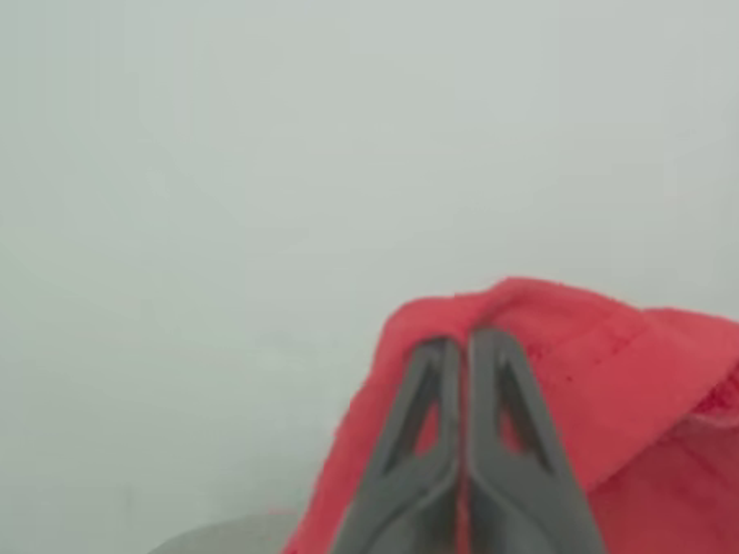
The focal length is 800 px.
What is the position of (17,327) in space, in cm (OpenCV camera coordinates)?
(-26.4, 3.8, 62.8)

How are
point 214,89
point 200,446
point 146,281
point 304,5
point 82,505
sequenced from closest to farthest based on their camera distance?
1. point 304,5
2. point 214,89
3. point 146,281
4. point 200,446
5. point 82,505

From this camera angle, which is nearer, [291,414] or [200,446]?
[291,414]

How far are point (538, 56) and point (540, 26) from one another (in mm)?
15

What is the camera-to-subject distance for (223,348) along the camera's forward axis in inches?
22.95

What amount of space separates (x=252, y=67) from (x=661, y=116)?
220 mm

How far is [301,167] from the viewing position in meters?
0.47

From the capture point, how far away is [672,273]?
44.3 centimetres

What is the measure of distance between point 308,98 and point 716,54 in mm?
215

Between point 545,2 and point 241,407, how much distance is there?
0.38m

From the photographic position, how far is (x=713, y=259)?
0.43 m

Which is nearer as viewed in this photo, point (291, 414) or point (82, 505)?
point (291, 414)

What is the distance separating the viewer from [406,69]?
1.371ft

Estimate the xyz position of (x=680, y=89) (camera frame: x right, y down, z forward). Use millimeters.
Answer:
(155, -94, 381)

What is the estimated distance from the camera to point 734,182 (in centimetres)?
40.1

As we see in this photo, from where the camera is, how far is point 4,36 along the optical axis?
47.6 cm

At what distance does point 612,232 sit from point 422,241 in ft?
0.37

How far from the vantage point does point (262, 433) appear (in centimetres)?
62.9

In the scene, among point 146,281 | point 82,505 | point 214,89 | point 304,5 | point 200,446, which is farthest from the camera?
point 82,505

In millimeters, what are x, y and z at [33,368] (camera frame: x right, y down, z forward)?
(-261, 72, 652)

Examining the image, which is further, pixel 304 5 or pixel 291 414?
pixel 291 414

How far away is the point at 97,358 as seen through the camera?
625 mm

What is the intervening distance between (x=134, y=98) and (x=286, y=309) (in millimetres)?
164
